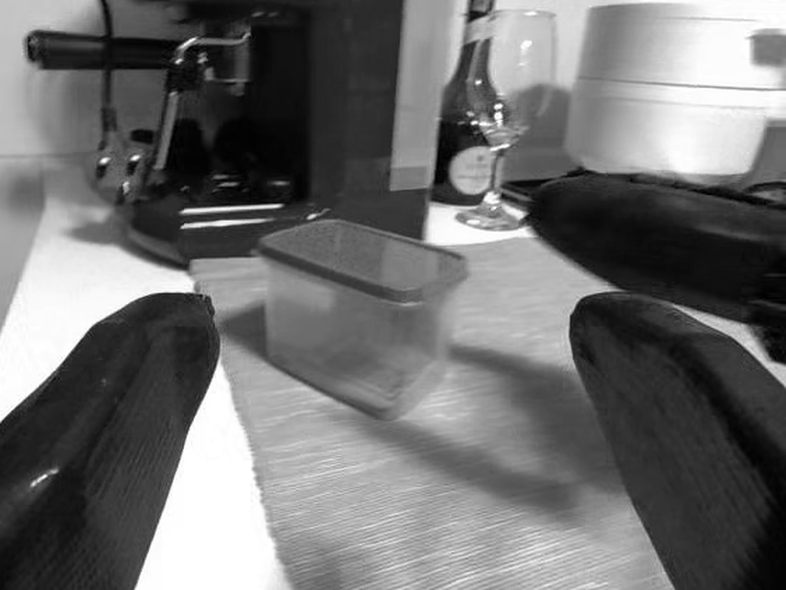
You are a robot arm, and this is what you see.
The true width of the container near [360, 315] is 3.7 in.
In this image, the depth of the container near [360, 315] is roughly 10.0 in.
